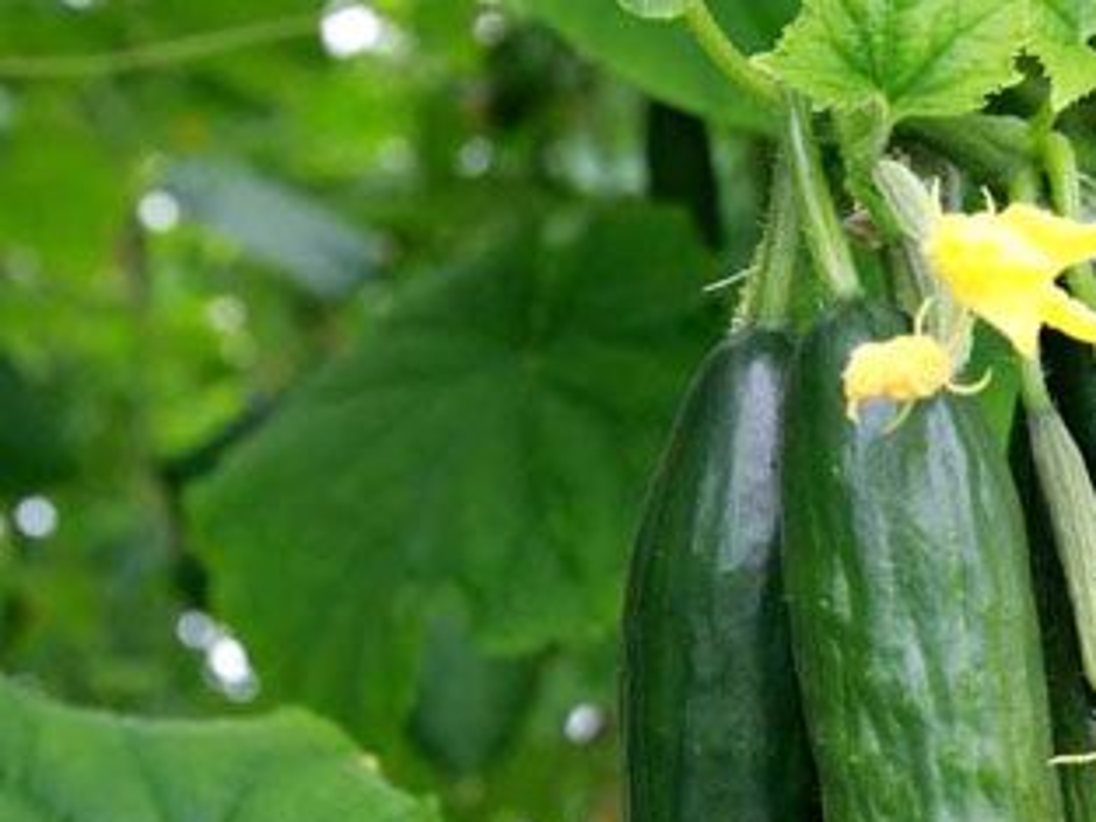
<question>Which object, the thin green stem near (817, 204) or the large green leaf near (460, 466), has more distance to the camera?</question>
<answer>The large green leaf is farther.</answer>
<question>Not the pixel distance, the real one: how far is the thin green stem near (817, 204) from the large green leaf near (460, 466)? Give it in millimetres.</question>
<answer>approx 396 mm</answer>
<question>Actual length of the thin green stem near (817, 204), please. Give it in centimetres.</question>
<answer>2.9 cm end to end.</answer>
